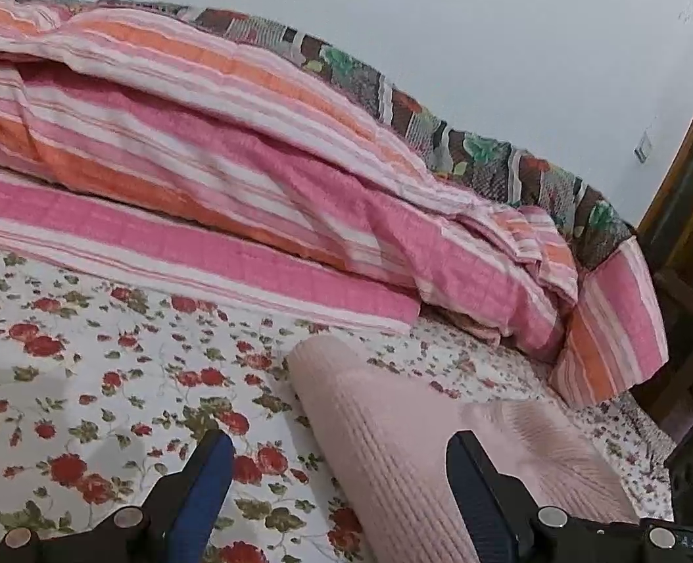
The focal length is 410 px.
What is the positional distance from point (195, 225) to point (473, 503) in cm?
38.8

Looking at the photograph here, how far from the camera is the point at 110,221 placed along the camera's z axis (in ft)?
1.094

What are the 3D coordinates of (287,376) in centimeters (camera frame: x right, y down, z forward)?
(-4.5, 7.2, 29.8)

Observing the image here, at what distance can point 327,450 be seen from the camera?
0.718ft

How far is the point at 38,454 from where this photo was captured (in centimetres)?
13.3

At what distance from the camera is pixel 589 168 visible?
3.288ft

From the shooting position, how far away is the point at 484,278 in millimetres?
533

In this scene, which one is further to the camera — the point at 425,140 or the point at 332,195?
the point at 425,140

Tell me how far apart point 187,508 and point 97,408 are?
14.6 centimetres

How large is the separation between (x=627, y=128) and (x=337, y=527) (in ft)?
4.473

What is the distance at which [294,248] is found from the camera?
0.446 m

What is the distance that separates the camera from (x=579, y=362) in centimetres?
57.9

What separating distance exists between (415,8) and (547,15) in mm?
370

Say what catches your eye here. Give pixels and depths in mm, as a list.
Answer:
- pale pink ribbed knit garment (411,469): 188 mm

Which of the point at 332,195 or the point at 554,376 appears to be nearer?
the point at 332,195

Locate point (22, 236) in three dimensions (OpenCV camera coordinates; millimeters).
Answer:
(-270, -48, 259)

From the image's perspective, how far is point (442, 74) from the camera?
66.5 cm

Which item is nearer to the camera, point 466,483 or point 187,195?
point 466,483
